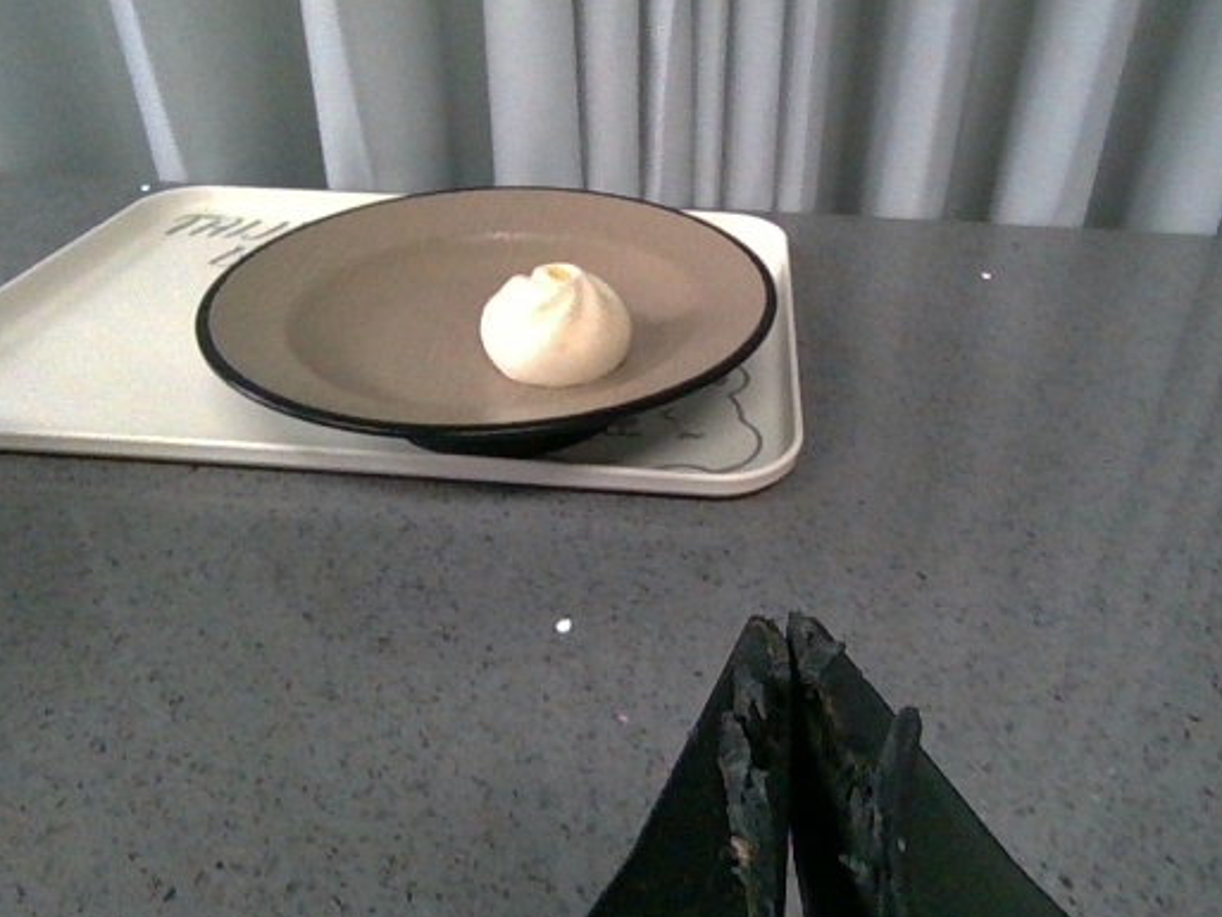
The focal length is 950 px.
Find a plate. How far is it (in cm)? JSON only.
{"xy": [341, 322], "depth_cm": 39.8}
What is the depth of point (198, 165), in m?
0.62
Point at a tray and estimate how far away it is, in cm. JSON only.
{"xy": [77, 358], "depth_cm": 43.5}
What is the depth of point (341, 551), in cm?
32.4
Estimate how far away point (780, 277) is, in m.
0.52
